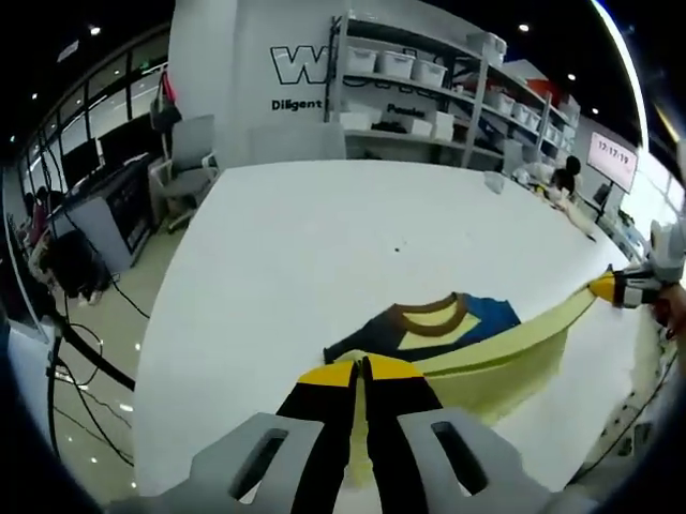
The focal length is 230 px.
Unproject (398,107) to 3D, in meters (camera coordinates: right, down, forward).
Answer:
(0.587, -1.752, 2.208)

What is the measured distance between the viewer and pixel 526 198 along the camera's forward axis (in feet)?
2.864

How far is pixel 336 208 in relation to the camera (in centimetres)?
57.2

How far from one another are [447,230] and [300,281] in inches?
15.03

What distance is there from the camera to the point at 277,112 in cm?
194.6

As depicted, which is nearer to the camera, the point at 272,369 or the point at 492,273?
the point at 272,369

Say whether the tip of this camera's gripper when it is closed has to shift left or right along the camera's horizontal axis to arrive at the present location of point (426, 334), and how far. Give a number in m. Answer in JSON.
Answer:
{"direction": "right", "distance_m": 0.116}

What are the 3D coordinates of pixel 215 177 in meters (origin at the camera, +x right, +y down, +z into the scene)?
(-1.059, -0.641, 1.525)

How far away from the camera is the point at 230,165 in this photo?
2.088m

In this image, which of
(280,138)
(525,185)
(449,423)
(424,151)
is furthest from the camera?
(424,151)

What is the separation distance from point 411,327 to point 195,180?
6.186 ft

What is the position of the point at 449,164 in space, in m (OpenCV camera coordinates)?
(1.334, -1.219, 2.607)

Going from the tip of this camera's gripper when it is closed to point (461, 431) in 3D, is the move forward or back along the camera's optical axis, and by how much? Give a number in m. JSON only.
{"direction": "back", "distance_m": 0.077}

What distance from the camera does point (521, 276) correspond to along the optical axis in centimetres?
42.1

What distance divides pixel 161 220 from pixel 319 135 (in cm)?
188.3

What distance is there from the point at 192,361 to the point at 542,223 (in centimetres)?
115.1

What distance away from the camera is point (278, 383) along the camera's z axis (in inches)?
9.55

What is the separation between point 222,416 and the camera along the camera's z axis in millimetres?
195

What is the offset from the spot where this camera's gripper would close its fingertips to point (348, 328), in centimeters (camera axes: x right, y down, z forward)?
(0.4, 5.1, 19.1)

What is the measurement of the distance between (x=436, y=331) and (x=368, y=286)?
13.6 cm

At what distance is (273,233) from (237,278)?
0.462 feet

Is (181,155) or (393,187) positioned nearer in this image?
(393,187)

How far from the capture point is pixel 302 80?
1.792 meters

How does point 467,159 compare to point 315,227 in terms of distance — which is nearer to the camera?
point 315,227

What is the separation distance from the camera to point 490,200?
743mm

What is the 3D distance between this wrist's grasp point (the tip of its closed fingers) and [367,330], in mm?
194

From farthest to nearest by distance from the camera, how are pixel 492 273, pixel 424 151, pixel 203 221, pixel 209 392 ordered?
1. pixel 424 151
2. pixel 203 221
3. pixel 492 273
4. pixel 209 392
